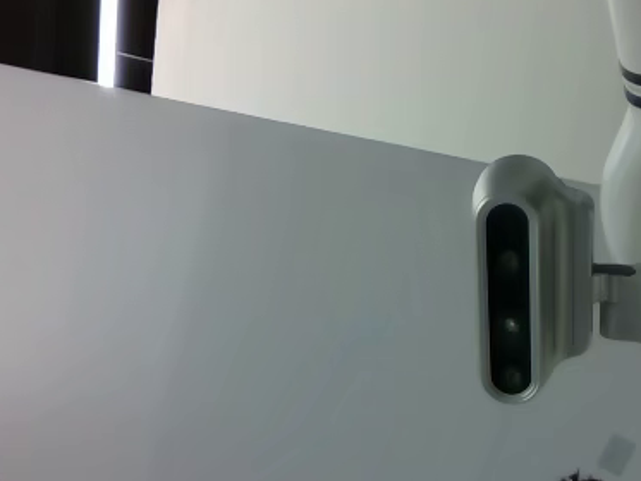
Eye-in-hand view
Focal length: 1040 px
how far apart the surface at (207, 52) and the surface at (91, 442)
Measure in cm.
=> 132.8
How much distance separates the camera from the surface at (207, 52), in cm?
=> 211.1
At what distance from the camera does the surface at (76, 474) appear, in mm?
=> 908
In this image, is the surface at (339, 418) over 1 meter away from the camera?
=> No
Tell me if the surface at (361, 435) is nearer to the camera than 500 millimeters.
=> No
